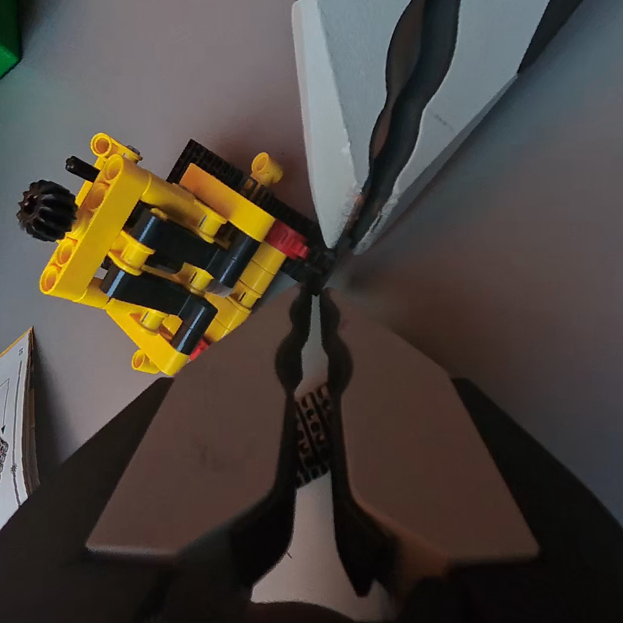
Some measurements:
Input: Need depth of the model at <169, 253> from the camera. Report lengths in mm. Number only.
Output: 125
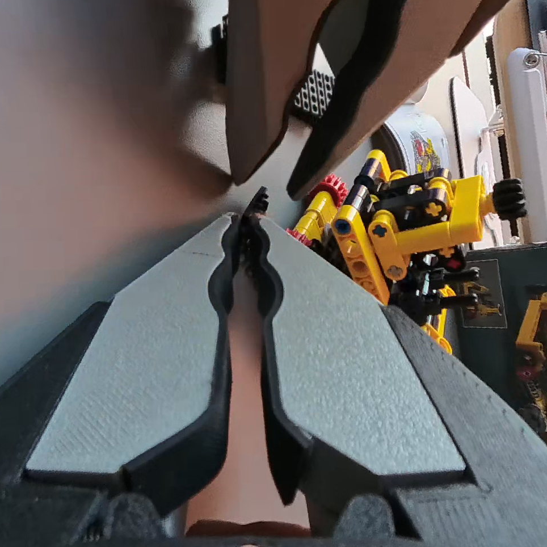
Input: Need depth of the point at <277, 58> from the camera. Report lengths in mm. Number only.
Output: 122
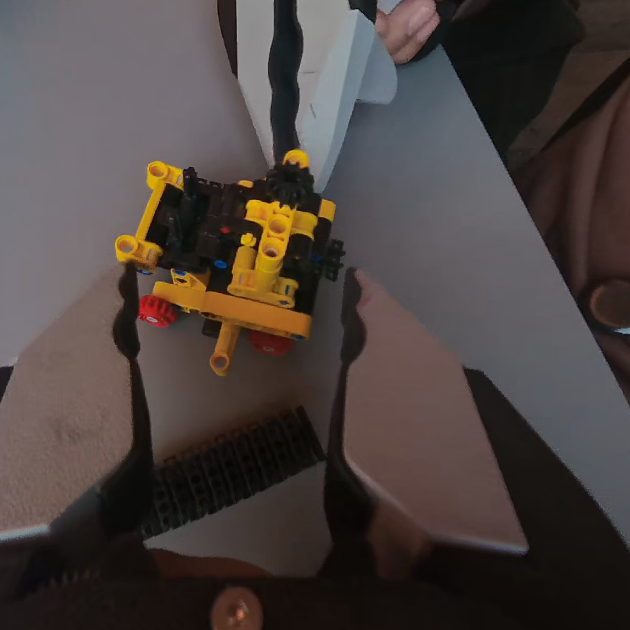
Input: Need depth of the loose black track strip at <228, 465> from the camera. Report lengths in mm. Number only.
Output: 156
